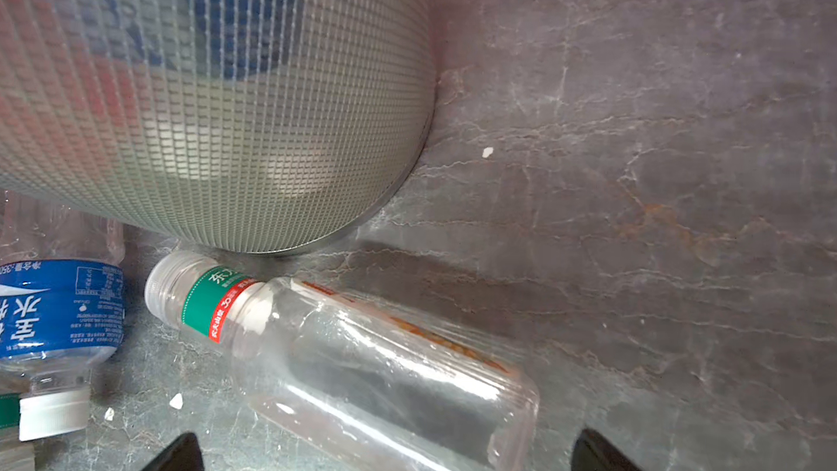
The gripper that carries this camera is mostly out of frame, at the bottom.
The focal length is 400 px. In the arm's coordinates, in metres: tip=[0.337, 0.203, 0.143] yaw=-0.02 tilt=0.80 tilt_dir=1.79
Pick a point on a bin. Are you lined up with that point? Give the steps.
Bin: pixel (191, 163)
Where the gripper would land if lowered vertically: (434, 403)
Offset right in the picture ≈ -0.068 m
Offset up in the picture ≈ 0.084 m
Picture right, in the arm's axes = (cos(yaw), sin(yaw)) = (cos(-0.02), sin(-0.02)) = (1.000, -0.020)
Picture up, in the arm's axes = (-sin(yaw), cos(yaw)) = (0.020, 1.000)
Move = offset right × picture right + offset up × picture up = -0.068 × (1.000, -0.020) + 0.084 × (0.020, 1.000) = (-0.066, 0.085) m
Target = tip + move = (0.337, 0.203) + (-0.066, 0.085) = (0.271, 0.288) m
Length of the move = √((-0.066)² + 0.085²) = 0.108 m
Lined up (within 0.02 m)? 0.108 ≥ 0.02, so no
